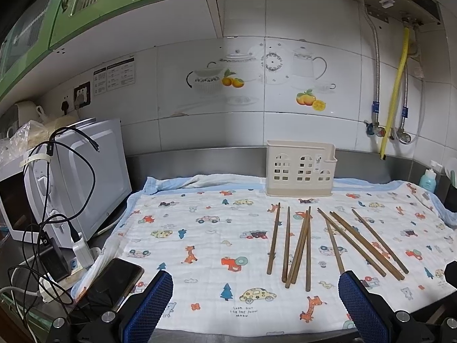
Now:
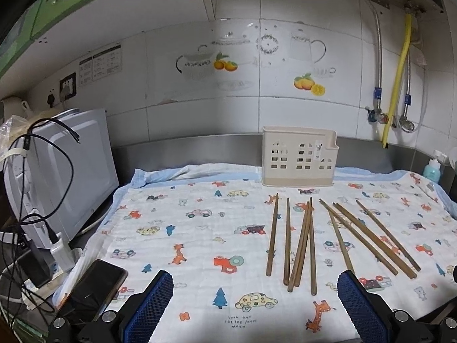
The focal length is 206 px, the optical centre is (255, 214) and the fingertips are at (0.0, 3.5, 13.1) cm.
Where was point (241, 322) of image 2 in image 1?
[244, 312]
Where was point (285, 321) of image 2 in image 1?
[282, 312]
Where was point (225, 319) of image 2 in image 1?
[231, 309]
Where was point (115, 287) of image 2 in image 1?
[132, 282]
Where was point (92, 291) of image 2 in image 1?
[107, 286]
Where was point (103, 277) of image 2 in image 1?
[117, 275]
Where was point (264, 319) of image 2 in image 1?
[264, 310]
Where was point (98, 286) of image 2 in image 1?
[112, 283]
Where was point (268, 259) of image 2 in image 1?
[269, 260]
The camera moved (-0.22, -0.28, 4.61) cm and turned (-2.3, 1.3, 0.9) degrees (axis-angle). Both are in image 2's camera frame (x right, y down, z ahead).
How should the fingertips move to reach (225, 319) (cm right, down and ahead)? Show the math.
Match in image 1: (231, 309)
Lens distortion: too large to triangulate
Depth by eye ~ 21.8 cm
Right of the camera ~ -3.5 cm
Down from the camera ~ 12.4 cm
Offset = (right, down, depth) - fingertips = (-3.5, 12.4, 21.8) - (0.0, 3.5, 13.1) = (-3.5, 8.9, 8.7) cm
Between the fingers? no
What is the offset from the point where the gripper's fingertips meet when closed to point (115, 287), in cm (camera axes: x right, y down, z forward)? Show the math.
Match in image 1: (132, 282)
Lens distortion: too large to triangulate
Depth by eye ~ 23.3 cm
Right of the camera ~ -20.1 cm
Down from the camera ~ 10.5 cm
Offset = (right, down, depth) - fingertips = (-20.1, 10.5, 23.3) - (0.0, 3.5, 13.1) = (-20.1, 7.0, 10.2) cm
Between the fingers? no
